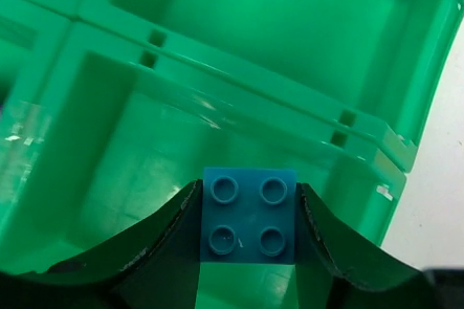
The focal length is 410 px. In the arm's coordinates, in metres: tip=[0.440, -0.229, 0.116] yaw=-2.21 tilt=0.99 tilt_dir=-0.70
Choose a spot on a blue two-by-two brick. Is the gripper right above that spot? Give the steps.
Blue two-by-two brick: pixel (250, 215)
Going straight down, the gripper lands at: (249, 190)
Offset right in the picture ≈ 0.000 m
Offset up in the picture ≈ -0.008 m
Picture right, in the arm's axes = (cos(yaw), sin(yaw)) = (cos(-2.21), sin(-2.21)) = (-0.597, -0.803)
Picture up, in the arm's axes = (-sin(yaw), cos(yaw)) = (0.803, -0.597)
Move = offset right × picture right + offset up × picture up = 0.000 × (-0.597, -0.803) + (-0.008) × (0.803, -0.597) = (-0.006, 0.005) m
Target = tip + move = (0.440, -0.229) + (-0.006, 0.005) = (0.434, -0.224) m
Distance to move = √((-0.006)² + 0.005²) = 0.008 m
Lined up (within 0.02 m)? 0.008 < 0.02, so yes
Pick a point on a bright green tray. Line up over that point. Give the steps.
Bright green tray: pixel (246, 88)
Going straight down, the gripper lands at: (249, 190)
Offset right in the picture ≈ -0.001 m
Offset up in the picture ≈ 0.044 m
Picture right, in the arm's axes = (cos(yaw), sin(yaw)) = (cos(-2.21), sin(-2.21)) = (-0.597, -0.803)
Picture up, in the arm's axes = (-sin(yaw), cos(yaw)) = (0.803, -0.597)
Move = offset right × picture right + offset up × picture up = -0.001 × (-0.597, -0.803) + 0.044 × (0.803, -0.597) = (0.036, -0.025) m
Target = tip + move = (0.440, -0.229) + (0.036, -0.025) = (0.476, -0.254) m
Distance to move = √(0.036² + (-0.025)²) = 0.044 m
Lined up to begin with (within 0.02 m)? 0.044 ≥ 0.02, so no
